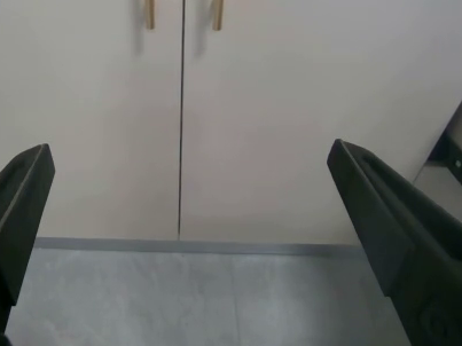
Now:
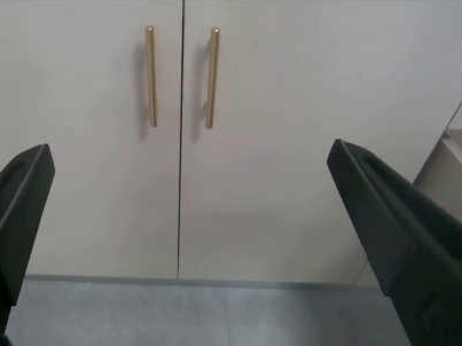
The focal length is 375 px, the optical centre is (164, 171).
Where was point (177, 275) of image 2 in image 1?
[177, 237]
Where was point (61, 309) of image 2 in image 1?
[48, 278]
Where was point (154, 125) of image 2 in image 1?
[151, 27]
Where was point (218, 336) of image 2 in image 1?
[223, 306]
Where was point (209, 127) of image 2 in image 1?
[217, 29]
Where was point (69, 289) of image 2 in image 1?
[58, 257]
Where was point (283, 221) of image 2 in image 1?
[300, 165]
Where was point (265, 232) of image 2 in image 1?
[278, 179]
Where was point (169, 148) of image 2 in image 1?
[168, 64]
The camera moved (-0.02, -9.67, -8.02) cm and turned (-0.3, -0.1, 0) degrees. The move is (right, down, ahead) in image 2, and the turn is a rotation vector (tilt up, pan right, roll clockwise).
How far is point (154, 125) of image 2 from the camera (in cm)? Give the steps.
In image 1: (151, 27)
Lens distortion: small
With the camera's turn undone = (151, 27) rotated by (0.3, 0.1, 0) degrees = (152, 25)
Parallax in y = 25 − 125 = -100 px
Pixels from centre = 25 − 171 = -146 px
Depth = (focal length × move down − pixels from centre × move ahead) / parallax = (375 × (-9.67) − (-146) × (-8.02)) / (-100) = (-3626.25 − 1170.92) / (-100) = -4797.17 / (-100) = 48.0 cm
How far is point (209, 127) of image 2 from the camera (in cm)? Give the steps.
In image 1: (217, 29)
Lens distortion: small
With the camera's turn undone = (217, 29) rotated by (0.3, 0.1, 0) degrees = (218, 27)
Parallax in y = 27 − 127 = -100 px
Pixels from centre = 27 − 171 = -144 px
Depth = (focal length × move down − pixels from centre × move ahead) / parallax = (375 × (-9.67) − (-144) × (-8.02)) / (-100) = (-3626.25 − 1154.88) / (-100) = -4781.13 / (-100) = 47.8 cm
